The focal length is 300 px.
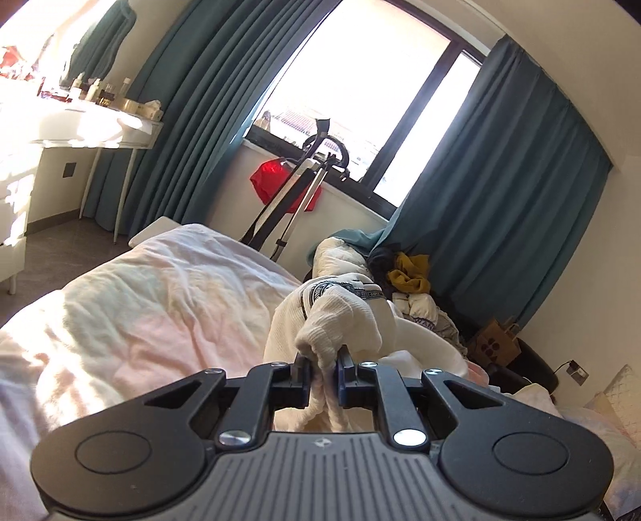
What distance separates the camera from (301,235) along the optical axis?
176.6cm

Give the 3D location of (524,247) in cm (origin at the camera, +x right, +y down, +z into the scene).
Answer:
(144.9, -22.8, 180.1)

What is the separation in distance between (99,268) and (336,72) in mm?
1825

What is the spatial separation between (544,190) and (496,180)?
17.17 inches

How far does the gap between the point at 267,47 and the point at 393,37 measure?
86.4 cm

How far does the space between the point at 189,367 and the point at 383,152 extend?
178.4 cm

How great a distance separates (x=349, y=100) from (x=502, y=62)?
3.728 feet

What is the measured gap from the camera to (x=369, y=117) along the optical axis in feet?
5.594

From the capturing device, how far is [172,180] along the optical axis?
60.78 inches

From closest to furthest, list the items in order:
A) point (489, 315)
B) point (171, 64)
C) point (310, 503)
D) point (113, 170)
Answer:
point (310, 503) → point (171, 64) → point (113, 170) → point (489, 315)

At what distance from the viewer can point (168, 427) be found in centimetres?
6.4

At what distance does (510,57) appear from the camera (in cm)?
129.1

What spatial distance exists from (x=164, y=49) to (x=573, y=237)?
320.1cm

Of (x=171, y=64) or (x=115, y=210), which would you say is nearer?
(x=171, y=64)

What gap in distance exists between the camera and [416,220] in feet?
5.369

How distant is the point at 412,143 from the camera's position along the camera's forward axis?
1.748m

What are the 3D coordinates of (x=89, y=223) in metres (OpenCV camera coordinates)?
(-1.566, -0.376, 1.529)

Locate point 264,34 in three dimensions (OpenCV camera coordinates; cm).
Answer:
(-34.4, -141.7, 127.3)

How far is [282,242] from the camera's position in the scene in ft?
4.803

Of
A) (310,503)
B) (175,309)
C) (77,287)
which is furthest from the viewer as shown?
(175,309)

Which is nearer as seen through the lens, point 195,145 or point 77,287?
point 77,287

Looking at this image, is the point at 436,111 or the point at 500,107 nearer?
the point at 500,107

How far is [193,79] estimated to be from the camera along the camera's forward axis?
1.357 meters
